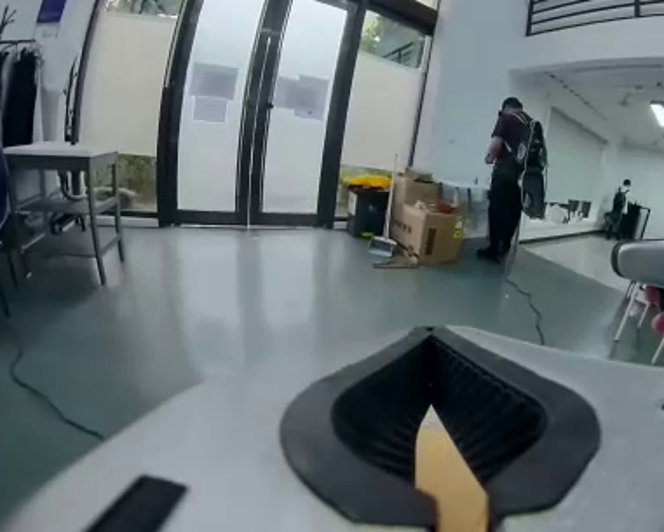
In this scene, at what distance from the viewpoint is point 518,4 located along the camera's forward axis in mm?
1754

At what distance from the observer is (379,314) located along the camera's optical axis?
1615mm

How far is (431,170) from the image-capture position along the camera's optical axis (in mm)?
2675

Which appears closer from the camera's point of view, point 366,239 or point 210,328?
point 210,328

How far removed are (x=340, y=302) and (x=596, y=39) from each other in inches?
140.56

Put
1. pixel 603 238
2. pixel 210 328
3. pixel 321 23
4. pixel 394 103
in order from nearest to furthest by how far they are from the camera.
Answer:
pixel 210 328, pixel 321 23, pixel 394 103, pixel 603 238

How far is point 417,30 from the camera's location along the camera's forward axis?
212.6 cm

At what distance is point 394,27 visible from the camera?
82.54 inches

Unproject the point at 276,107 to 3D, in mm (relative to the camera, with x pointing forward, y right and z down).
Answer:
(2292, -611, -1447)

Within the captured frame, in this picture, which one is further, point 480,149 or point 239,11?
point 480,149

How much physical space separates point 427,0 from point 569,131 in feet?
12.290

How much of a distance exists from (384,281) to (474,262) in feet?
3.524

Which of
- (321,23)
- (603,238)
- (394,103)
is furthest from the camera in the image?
(603,238)

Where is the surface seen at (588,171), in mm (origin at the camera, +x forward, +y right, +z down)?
(3806, 5666, -1884)

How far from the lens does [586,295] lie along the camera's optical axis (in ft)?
5.484

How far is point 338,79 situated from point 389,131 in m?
0.810

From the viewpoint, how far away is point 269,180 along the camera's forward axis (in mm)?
2606

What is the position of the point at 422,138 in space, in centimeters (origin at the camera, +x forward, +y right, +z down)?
(261.8, 97.1, -143.3)

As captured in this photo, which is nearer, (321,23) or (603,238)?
(321,23)

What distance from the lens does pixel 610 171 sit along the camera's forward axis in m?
3.940

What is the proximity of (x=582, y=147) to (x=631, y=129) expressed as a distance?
1.424 meters

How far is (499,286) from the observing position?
1914mm

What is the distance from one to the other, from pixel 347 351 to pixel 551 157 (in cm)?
484.0
